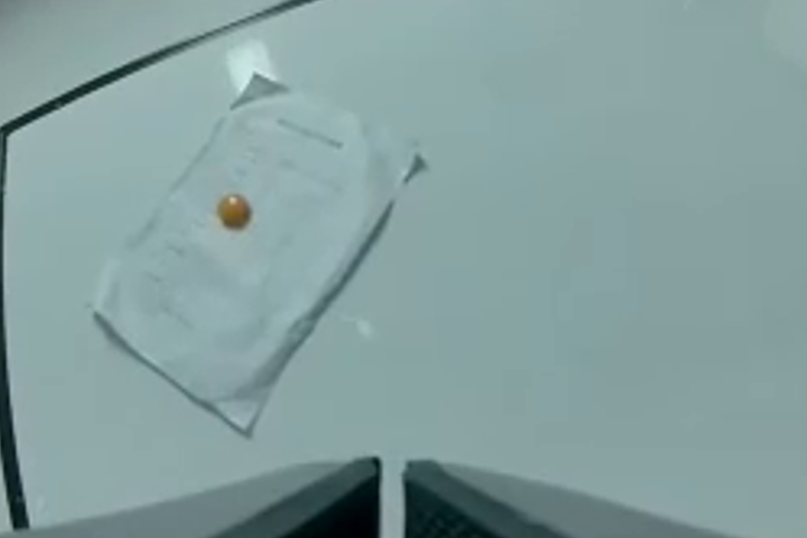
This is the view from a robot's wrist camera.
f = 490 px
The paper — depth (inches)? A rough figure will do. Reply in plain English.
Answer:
Relative to the camera, the paper sits at a depth of 17 in.
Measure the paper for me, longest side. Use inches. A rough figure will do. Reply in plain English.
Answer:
The true length of the paper, not its pixel size, is 12 in.
